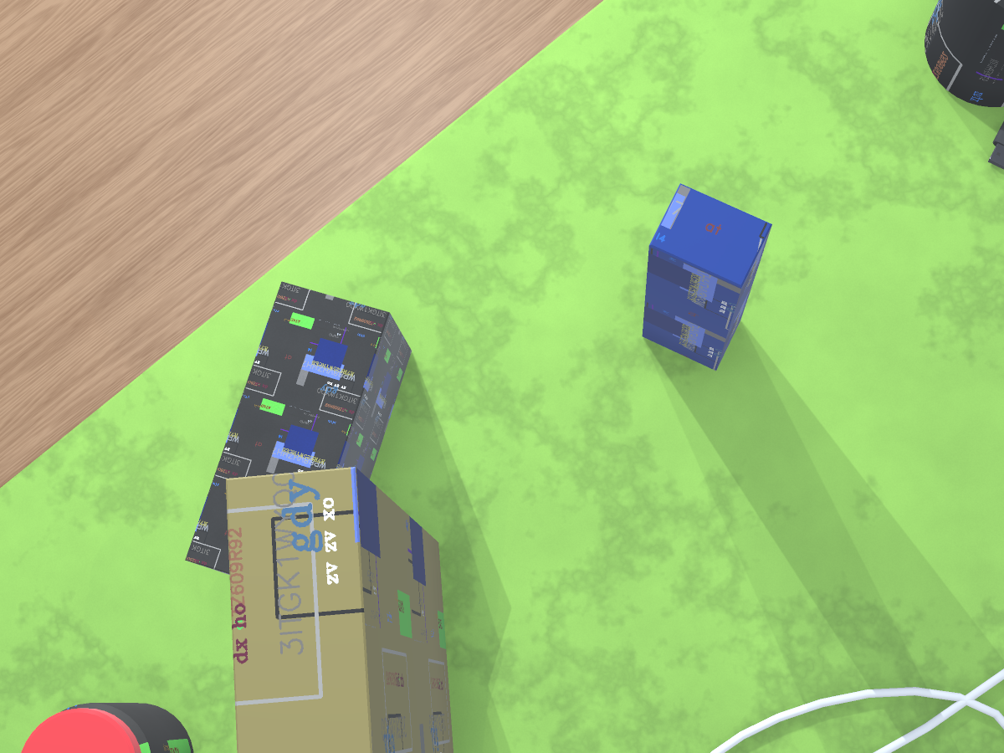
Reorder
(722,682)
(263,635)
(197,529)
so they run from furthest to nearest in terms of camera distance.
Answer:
(722,682)
(197,529)
(263,635)

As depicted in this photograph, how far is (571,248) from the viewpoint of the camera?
0.943 meters

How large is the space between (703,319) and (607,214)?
14.8 centimetres

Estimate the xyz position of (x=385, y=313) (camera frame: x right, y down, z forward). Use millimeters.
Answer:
(-64, -35, 843)

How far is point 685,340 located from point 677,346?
0.025m

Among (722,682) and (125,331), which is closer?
(722,682)

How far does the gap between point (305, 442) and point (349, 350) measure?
55 millimetres

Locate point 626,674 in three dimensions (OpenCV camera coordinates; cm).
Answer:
(7.2, 17.3, 88.7)

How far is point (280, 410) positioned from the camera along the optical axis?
2.742 feet

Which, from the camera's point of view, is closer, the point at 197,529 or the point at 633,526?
the point at 197,529

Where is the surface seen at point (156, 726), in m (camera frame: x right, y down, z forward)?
(-0.190, 0.193, 0.843)

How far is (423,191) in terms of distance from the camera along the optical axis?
0.958 m

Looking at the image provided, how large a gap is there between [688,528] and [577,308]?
0.491 feet

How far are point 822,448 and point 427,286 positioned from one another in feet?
0.850

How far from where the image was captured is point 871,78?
0.952 meters

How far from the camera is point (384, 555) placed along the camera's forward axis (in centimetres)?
67.7

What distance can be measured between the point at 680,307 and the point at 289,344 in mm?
215

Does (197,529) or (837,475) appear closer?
(197,529)

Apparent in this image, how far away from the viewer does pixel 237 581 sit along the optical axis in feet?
2.005

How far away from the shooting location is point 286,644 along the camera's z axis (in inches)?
23.80

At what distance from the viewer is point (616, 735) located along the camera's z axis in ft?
2.888

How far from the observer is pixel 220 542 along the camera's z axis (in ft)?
2.699

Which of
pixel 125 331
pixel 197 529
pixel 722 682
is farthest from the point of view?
pixel 125 331
